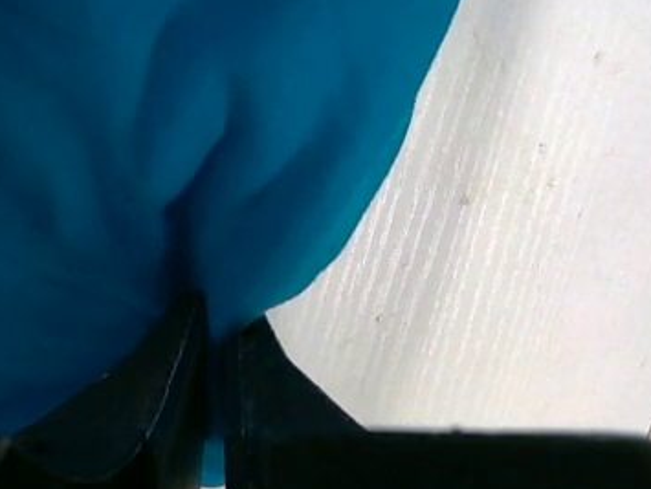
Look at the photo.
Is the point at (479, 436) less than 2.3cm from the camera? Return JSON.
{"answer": false}
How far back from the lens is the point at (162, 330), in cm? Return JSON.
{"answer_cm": 11.9}
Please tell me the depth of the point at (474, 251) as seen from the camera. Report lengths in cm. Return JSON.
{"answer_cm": 18.5}
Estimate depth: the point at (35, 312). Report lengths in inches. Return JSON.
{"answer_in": 5.4}
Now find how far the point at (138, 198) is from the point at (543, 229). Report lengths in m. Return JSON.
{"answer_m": 0.109}
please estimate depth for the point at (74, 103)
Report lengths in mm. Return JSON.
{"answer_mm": 130}
